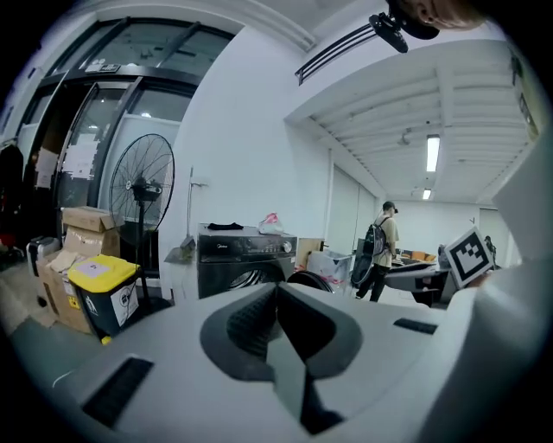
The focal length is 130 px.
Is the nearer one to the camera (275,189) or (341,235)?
(275,189)

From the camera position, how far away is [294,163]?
1.759 metres

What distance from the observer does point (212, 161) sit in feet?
3.784

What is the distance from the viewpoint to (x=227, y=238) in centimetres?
59.4

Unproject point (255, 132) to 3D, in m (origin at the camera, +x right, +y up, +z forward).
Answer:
(-0.261, 1.057, 1.378)

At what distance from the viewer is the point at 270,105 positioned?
1.440 metres

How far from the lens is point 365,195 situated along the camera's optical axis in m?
3.705

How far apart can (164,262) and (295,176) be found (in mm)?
1857

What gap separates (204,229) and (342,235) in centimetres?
288.9

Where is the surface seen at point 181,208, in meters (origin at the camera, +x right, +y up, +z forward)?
(-0.869, 0.108, 1.022)

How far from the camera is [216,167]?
1.186 metres

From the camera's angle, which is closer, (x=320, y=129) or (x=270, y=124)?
(x=270, y=124)

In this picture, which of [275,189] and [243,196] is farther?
[275,189]

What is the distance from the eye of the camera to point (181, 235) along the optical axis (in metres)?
1.036

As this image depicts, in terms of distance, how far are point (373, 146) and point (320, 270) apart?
258.5 cm

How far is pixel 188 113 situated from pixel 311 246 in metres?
2.316

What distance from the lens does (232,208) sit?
132.1 centimetres

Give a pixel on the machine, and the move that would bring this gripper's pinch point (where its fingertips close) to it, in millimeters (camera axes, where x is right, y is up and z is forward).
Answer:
(242,260), offset (-185, -150, 526)
